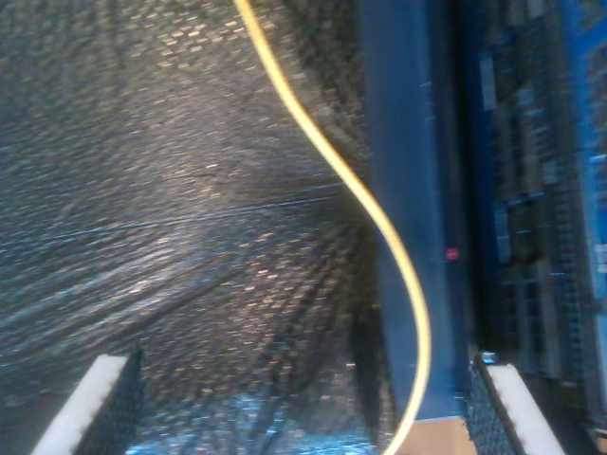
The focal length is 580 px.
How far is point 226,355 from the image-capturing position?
0.463m

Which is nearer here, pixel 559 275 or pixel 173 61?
pixel 559 275

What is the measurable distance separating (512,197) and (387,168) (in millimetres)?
166

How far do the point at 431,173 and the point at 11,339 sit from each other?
1.252 ft

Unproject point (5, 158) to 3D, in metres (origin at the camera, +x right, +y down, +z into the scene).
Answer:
(-0.241, -0.053, 0.460)

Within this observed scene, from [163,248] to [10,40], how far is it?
0.683 ft

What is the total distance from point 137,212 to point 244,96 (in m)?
0.132

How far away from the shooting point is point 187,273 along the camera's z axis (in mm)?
469

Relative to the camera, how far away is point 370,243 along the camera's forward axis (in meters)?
0.493

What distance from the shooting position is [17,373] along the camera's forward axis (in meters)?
0.441

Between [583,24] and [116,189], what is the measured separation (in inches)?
13.85

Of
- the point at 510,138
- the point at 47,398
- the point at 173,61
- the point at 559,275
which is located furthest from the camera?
the point at 173,61

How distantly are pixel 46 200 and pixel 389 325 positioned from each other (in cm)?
29.7

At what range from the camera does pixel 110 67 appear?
47.8cm

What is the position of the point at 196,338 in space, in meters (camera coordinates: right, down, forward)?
(-0.091, 0.090, 0.463)

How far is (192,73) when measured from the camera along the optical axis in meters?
0.488

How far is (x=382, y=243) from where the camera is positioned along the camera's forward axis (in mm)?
499

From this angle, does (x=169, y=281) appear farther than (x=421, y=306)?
No

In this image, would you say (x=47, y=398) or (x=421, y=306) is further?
(x=421, y=306)

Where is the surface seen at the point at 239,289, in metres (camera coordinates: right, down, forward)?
(-0.058, 0.052, 0.472)

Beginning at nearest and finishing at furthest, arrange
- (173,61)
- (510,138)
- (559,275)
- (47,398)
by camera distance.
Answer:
(559,275) → (510,138) → (47,398) → (173,61)

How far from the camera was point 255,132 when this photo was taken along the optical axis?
0.492 m

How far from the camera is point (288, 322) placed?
47.3cm
